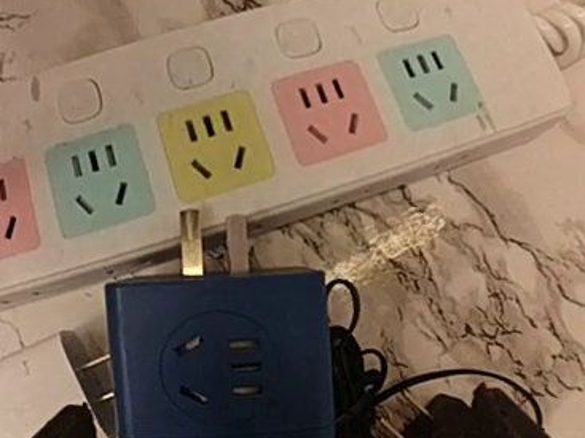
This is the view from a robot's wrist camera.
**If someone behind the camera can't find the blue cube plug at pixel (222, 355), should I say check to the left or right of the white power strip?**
right

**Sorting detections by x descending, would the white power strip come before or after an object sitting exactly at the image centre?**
after

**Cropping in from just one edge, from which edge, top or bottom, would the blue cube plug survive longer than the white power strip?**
top

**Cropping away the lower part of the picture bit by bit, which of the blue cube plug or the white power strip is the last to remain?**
the white power strip

